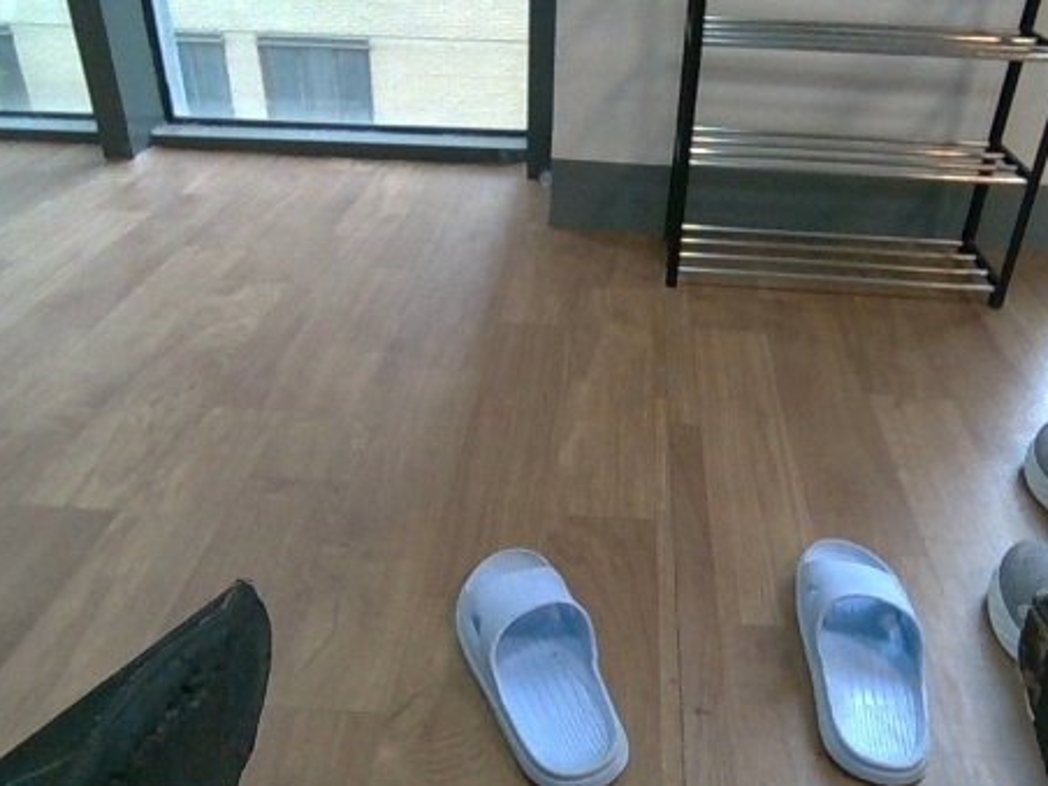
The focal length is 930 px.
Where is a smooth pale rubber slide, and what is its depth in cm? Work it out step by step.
Pixel: (856, 615)
Opposite edges: (811, 673), (922, 651)
Size in pixels = √((922 − 811)² + (673 − 651)²) = 113 px
Real size ≈ 9.3 cm
Depth = focal length × real size / size in pixels = 930 × 9.3 / 113 = 76.5 cm
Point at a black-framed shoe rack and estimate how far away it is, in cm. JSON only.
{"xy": [701, 246], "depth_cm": 149.5}
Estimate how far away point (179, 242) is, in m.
1.492
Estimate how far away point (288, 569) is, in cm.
83.8
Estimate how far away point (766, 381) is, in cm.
113.3
